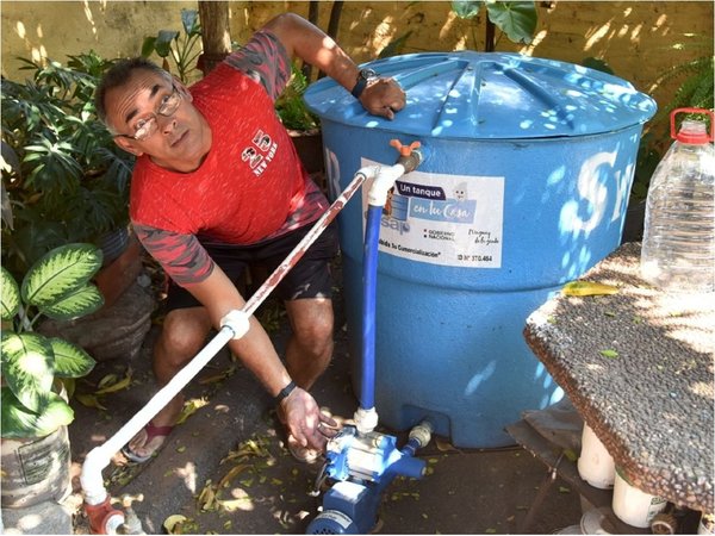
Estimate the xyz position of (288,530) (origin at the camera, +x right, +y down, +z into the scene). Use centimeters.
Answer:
(-24, 92, 284)

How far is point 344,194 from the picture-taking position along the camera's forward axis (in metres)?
2.41

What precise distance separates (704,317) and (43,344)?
1911 mm

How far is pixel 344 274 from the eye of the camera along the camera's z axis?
10.5ft

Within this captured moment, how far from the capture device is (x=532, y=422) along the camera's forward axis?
238 centimetres

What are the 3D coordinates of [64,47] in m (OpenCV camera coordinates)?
(-1.57, -1.19, 4.34)

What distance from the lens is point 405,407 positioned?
3.14 m

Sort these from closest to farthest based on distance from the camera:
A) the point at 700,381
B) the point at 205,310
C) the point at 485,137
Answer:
the point at 700,381 → the point at 485,137 → the point at 205,310

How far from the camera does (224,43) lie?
11.8 ft

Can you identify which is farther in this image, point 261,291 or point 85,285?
point 85,285

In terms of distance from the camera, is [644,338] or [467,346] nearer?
[644,338]

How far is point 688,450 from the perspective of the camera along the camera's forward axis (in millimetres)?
1701

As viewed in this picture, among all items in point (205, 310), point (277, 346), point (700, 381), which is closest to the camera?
point (700, 381)

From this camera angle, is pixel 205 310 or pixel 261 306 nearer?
pixel 205 310

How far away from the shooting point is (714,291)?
7.52 feet

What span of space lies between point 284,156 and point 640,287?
129 centimetres

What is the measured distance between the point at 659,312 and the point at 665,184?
543mm

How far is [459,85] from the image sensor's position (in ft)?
8.96

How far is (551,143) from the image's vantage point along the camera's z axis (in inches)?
98.9

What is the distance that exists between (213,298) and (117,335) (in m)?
0.98

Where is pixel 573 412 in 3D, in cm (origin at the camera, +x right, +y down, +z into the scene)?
(66, 44, 247)

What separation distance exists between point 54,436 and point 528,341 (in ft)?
5.02

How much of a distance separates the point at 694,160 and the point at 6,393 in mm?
2201
